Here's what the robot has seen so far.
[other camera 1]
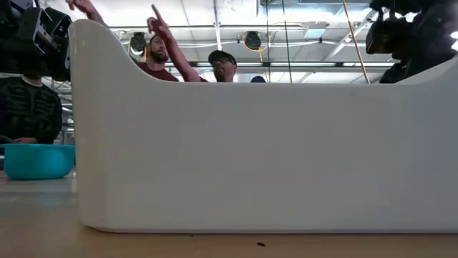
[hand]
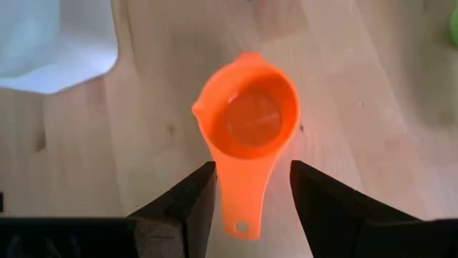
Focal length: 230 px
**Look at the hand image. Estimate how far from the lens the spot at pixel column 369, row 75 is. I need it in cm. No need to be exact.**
20 cm

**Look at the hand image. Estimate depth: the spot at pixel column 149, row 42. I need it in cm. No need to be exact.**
26 cm

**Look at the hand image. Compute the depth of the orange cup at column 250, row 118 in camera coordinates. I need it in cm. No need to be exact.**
20 cm

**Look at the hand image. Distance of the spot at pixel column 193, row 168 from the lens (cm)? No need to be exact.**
23 cm

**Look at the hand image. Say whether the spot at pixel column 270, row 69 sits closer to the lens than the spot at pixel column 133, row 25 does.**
yes

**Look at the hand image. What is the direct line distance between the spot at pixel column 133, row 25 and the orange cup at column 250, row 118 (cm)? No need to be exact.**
18 cm

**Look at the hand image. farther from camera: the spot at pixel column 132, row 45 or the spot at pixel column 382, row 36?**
the spot at pixel column 132, row 45

